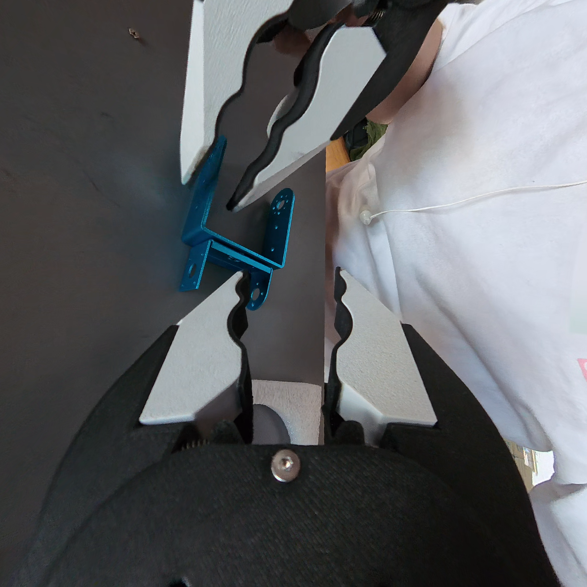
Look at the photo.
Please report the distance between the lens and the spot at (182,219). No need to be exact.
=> 14 cm
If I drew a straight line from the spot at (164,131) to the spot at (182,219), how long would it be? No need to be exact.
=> 5 cm
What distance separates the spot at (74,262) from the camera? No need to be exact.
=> 10 cm
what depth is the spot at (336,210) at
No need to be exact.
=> 26 cm
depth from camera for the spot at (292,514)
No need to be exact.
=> 4 cm
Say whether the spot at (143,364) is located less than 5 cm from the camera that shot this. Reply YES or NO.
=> NO
